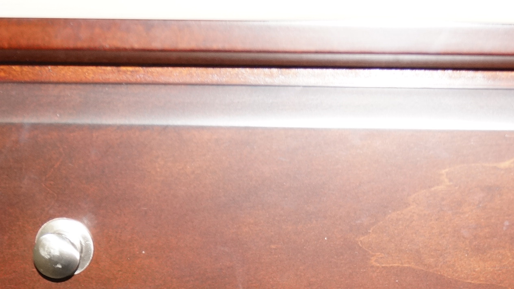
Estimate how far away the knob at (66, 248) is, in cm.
80.8
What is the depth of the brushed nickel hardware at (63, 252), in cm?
80.8
